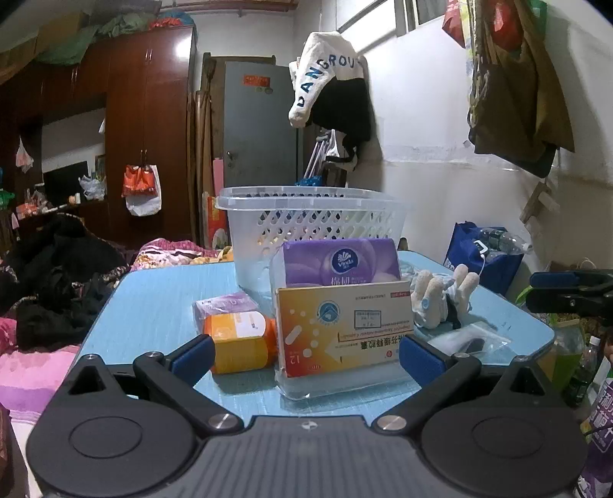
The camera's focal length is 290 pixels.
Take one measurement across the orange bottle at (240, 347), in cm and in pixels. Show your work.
Physical size ≈ 5.2 cm
Endpoints: (237, 312), (243, 371)
Size in the image = √((243 - 237)² + (371 - 312)²) = 59 px
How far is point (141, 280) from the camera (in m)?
0.41
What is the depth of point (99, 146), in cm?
210.7
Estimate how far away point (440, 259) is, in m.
1.06
